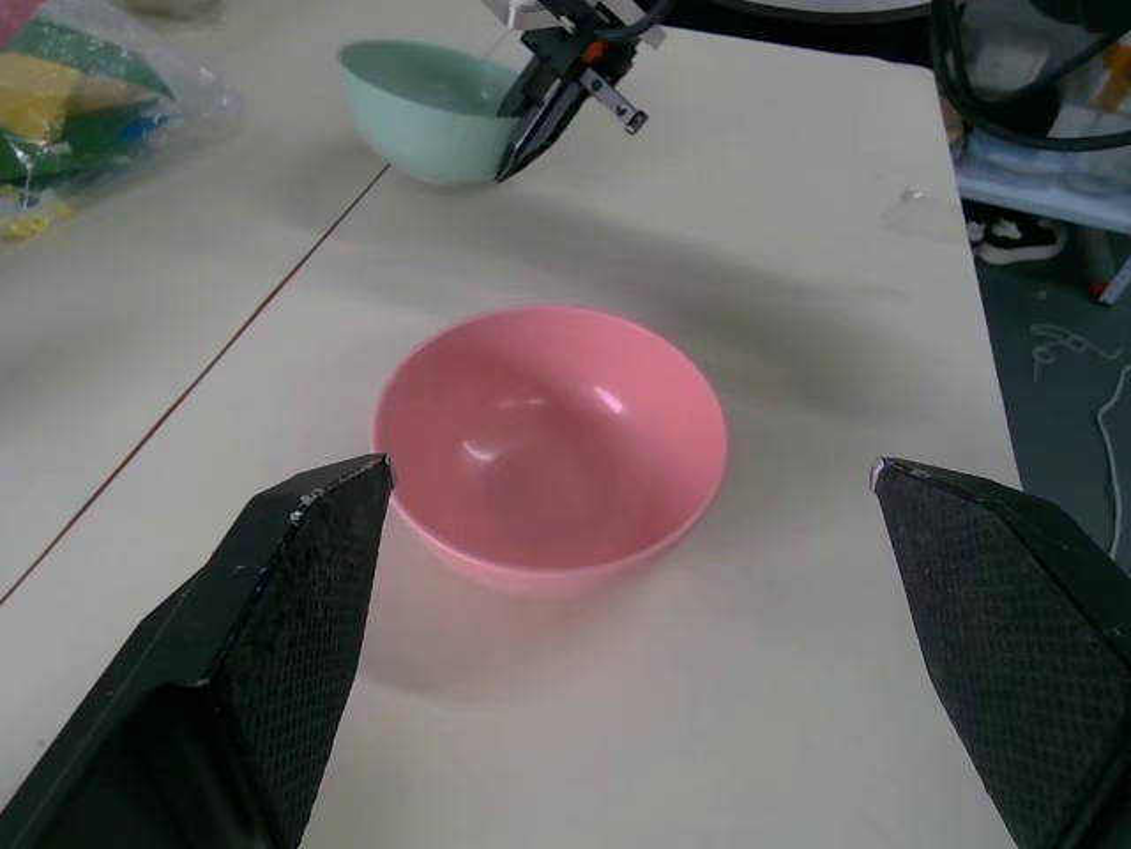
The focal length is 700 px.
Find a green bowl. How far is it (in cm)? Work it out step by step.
Location: (423, 110)
Edges: (347, 89), (512, 136)
Apparent size = √((512 - 347)² + (136 - 89)²) = 172 px
Real size ≈ 9.4 cm
Depth = focal length · real size / apparent size = 700 · 9.4 / 172 = 38.3 cm
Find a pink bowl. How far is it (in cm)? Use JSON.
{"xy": [550, 443], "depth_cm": 29.3}
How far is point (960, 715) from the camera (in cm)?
8.0
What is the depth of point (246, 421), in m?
0.295
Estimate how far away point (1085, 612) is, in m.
0.062
